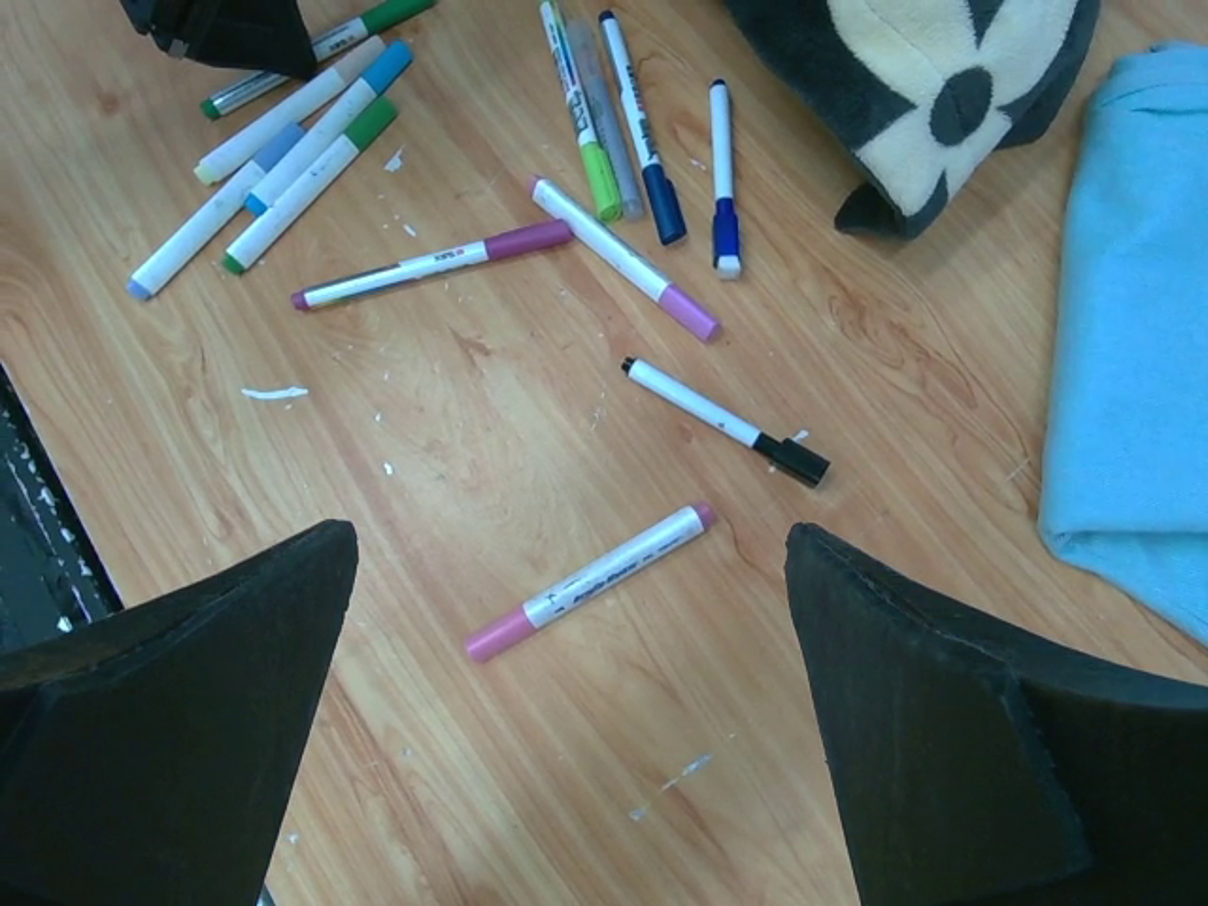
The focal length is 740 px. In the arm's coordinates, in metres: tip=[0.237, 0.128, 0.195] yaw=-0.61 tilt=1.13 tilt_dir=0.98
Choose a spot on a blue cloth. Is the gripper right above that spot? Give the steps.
Blue cloth: pixel (1125, 452)
Going straight down, the gripper lands at: (597, 598)
Offset right in the picture ~ 0.221 m
Offset up in the picture ~ 0.057 m
Picture right, in the arm's axes = (cos(yaw), sin(yaw)) = (cos(-0.61), sin(-0.61)) = (0.820, -0.573)
Picture up, in the arm's axes = (-sin(yaw), cos(yaw)) = (0.573, 0.820)
Move = offset right * picture right + offset up * picture up = 0.221 * (0.820, -0.573) + 0.057 * (0.573, 0.820) = (0.214, -0.080) m
New position = tip + move = (0.237, 0.128) + (0.214, -0.080) = (0.451, 0.048) m
Length of the move = sqrt(0.214**2 + (-0.080)**2) = 0.228 m
Lined up (within 0.02 m)? 0.228 >= 0.02, so no
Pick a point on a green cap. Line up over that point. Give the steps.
Green cap: pixel (380, 114)
Going straight down, the gripper lands at: (597, 598)
Offset right in the picture ~ -0.115 m
Offset up in the picture ~ 0.252 m
Picture right, in the arm's axes = (cos(yaw), sin(yaw)) = (cos(-0.61), sin(-0.61)) = (0.820, -0.573)
Picture up, in the arm's axes = (-sin(yaw), cos(yaw)) = (0.573, 0.820)
Move = offset right * picture right + offset up * picture up = -0.115 * (0.820, -0.573) + 0.252 * (0.573, 0.820) = (0.050, 0.273) m
New position = tip + move = (0.237, 0.128) + (0.050, 0.273) = (0.287, 0.401) m
Length of the move = sqrt(0.050**2 + 0.273**2) = 0.278 m
Lined up before moving (within 0.02 m)? 0.278 >= 0.02, so no
